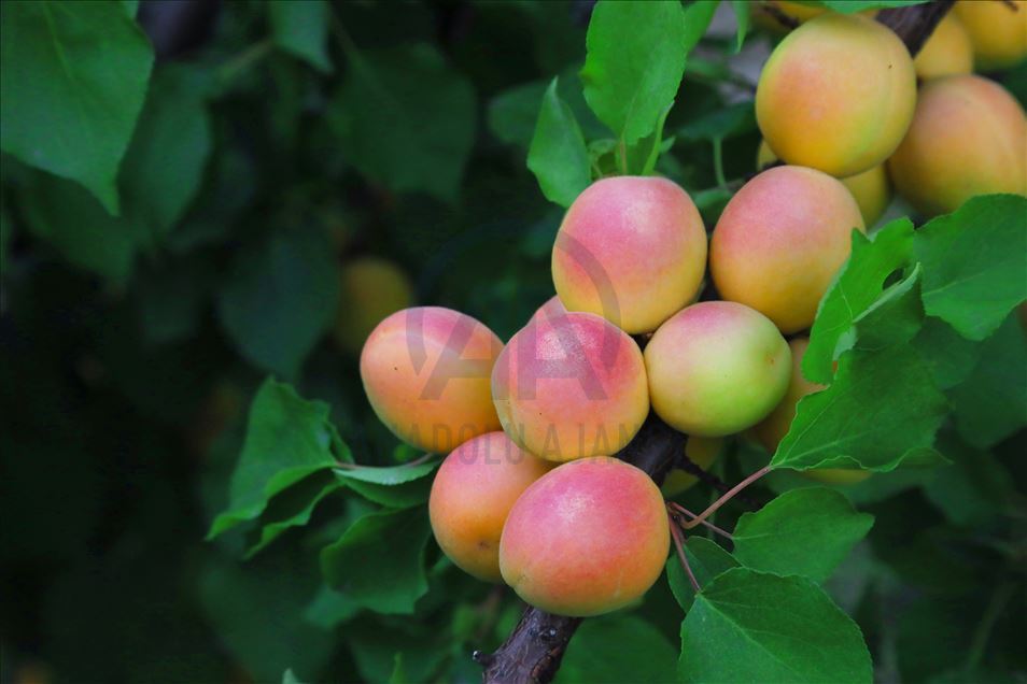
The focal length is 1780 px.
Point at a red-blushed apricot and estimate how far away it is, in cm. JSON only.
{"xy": [586, 538], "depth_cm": 43.7}
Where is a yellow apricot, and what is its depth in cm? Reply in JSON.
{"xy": [835, 95], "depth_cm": 50.7}
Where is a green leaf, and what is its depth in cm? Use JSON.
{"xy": [166, 152], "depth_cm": 68.5}
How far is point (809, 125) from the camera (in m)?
0.511
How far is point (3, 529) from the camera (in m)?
0.807
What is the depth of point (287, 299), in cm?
76.5
